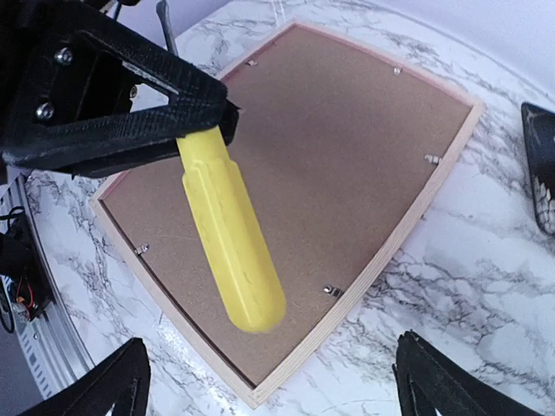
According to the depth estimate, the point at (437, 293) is twenty-five centimetres from the camera.
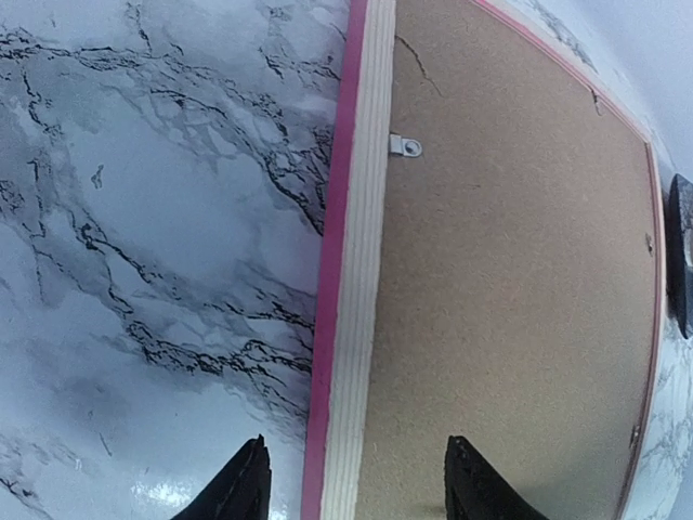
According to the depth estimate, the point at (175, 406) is eleven centimetres from the camera.
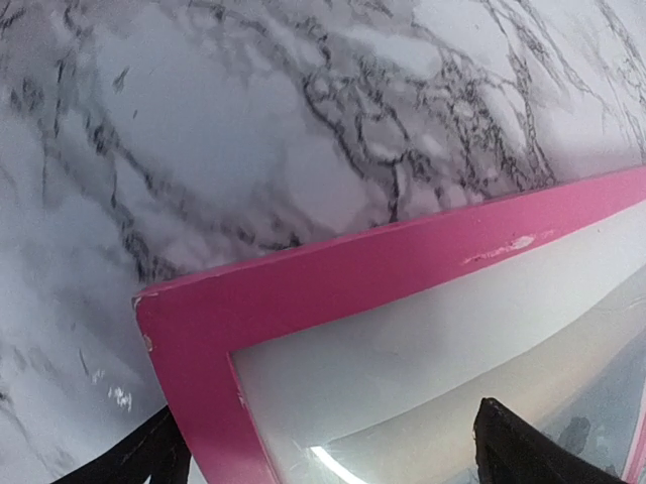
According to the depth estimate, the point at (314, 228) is eleven centimetres from the camera.
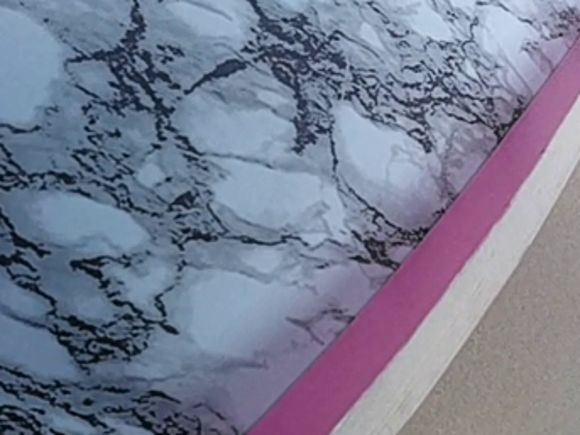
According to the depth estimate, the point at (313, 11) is thirteen centimetres from the camera.
